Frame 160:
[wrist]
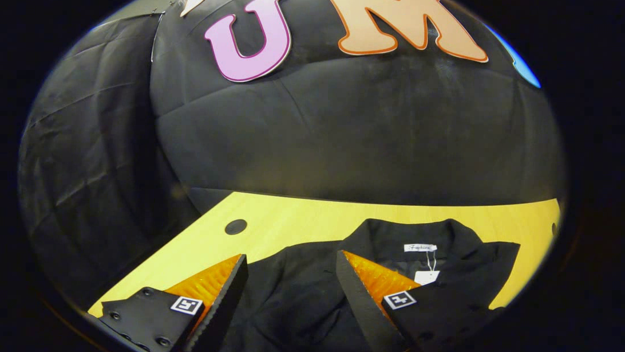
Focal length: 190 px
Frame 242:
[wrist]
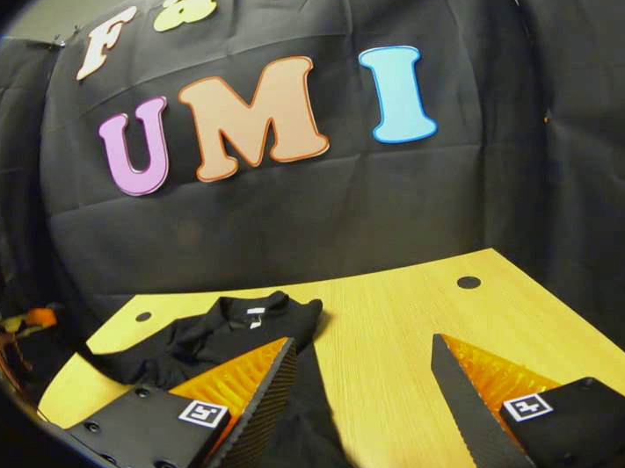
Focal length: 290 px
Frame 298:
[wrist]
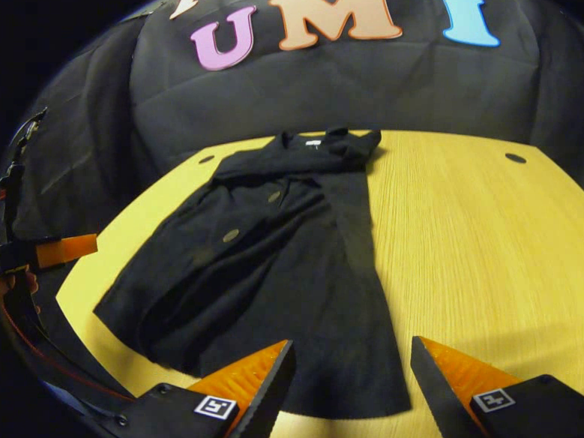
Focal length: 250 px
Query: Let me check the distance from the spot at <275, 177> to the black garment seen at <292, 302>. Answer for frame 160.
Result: ~376 millimetres
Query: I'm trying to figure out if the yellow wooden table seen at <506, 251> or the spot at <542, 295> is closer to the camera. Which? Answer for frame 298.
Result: the spot at <542, 295>
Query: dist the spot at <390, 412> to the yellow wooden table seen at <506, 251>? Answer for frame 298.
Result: ~209 millimetres
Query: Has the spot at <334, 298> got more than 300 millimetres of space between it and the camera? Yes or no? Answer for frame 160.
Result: no
